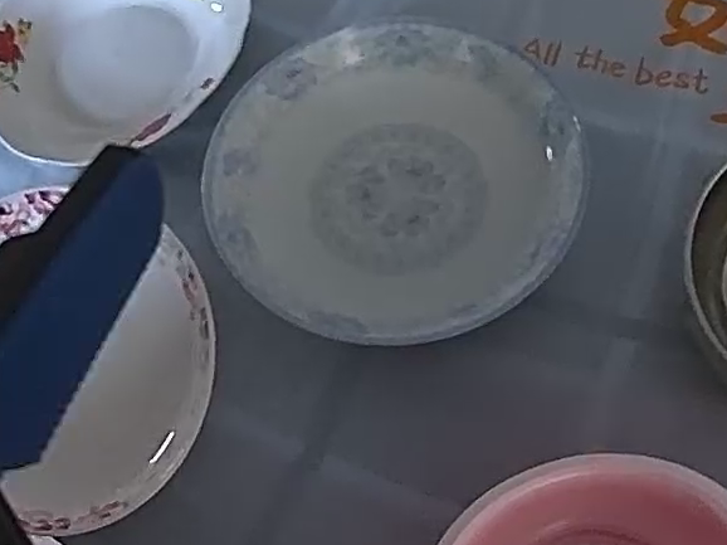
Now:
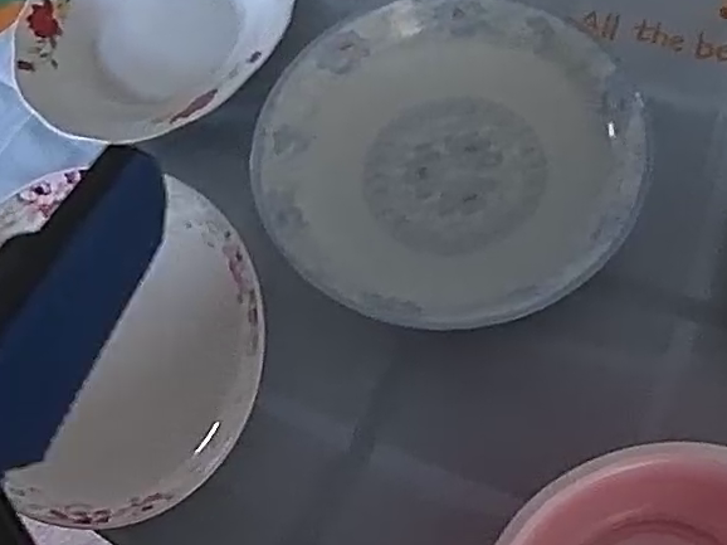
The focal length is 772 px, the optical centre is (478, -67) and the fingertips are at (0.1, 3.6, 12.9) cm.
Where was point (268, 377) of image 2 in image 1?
[219, 391]
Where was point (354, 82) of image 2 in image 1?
[301, 107]
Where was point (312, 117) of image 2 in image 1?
[261, 141]
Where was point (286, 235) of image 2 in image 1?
[235, 255]
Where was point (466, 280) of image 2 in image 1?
[407, 298]
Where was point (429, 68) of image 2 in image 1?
[374, 94]
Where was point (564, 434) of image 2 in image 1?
[503, 446]
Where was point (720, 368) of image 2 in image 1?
[654, 384]
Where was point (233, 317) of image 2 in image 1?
[186, 333]
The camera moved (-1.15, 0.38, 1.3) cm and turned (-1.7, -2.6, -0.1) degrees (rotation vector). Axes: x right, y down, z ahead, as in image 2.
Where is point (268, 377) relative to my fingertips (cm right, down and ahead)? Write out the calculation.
Same point in image 1: (219, 391)
Lens distortion: too large to triangulate
Estimated depth ≈ 27.6 cm
Right of the camera ≈ -8.8 cm
Down from the camera ≈ 18.6 cm
Offset = (right, down, depth) - fingertips = (-8.8, 18.6, 27.6) - (0.1, 3.6, 12.9) = (-8.9, 15.0, 14.7) cm
Between the fingers? no
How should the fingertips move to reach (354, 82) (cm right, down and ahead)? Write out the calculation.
Same point in image 1: (301, 107)
Lens distortion: too large to triangulate
Estimated depth ≈ 37.6 cm
Right of the camera ≈ -6.2 cm
Down from the camera ≈ 7.4 cm
Offset = (right, down, depth) - fingertips = (-6.2, 7.4, 37.6) - (0.1, 3.6, 12.9) = (-6.3, 3.8, 24.7) cm
Between the fingers? no
